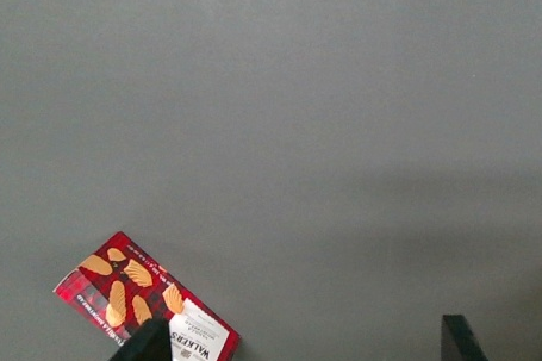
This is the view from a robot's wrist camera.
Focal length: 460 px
To line the gripper up with the red tartan cookie box seen at (120,286), it needs to move 236 millimetres to the left.
The camera sees the red tartan cookie box seen at (120,286) at a depth of 533 millimetres.
